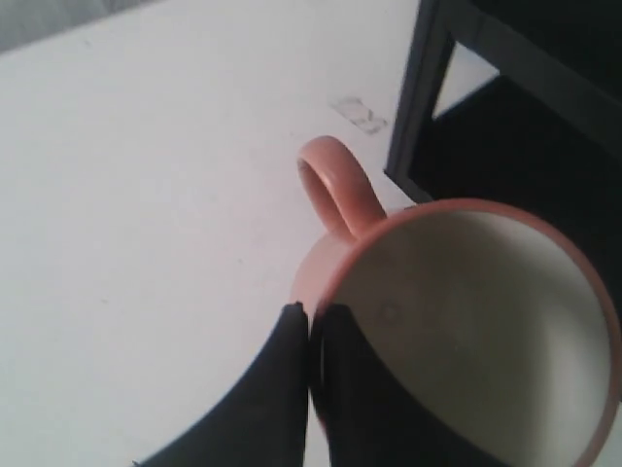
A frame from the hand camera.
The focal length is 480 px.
Operator: Taking the point at (486, 445) as the closer one, how much farther is the point at (232, 146) (cm)? Tell me briefly.
Robot: By about 28.0 cm.
Operator: Taking the point at (149, 378) as the closer one, how much farther is the point at (286, 197) (cm)? Tell me briefly.
Robot: By about 6.7 cm.
Operator: Taking the point at (83, 388) as the closer one, how much farther is the point at (152, 82) (cm)? Tell me briefly.
Robot: By about 14.5 cm.
Operator: Using depth, how far is the mug at (466, 331) from the point at (149, 378) (cm)? Tell me briefly.
Robot: The distance is about 23.9 cm.
Operator: Give me the depth of the mug at (466, 331). Answer in cm. Tell me briefly.
Robot: 15.3 cm or so.
Operator: In the actual world, the point at (152, 82) is how far from the point at (485, 416) (cm)? Tell me briefly.
Robot: It comes to 42.3 cm.
